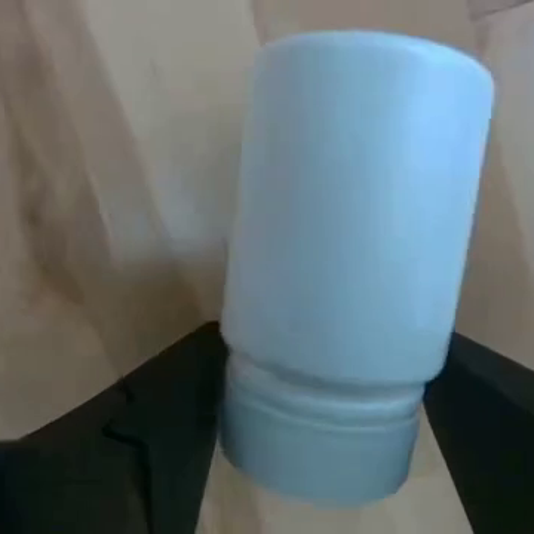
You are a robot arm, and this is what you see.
<question>Before the grasp: does the bottle fit within a 5.4 cm grip aperture? True or false?</question>
<answer>True</answer>
<question>What's the end-to-end length of the bottle? (in centimetres)</question>
<answer>7.3</answer>
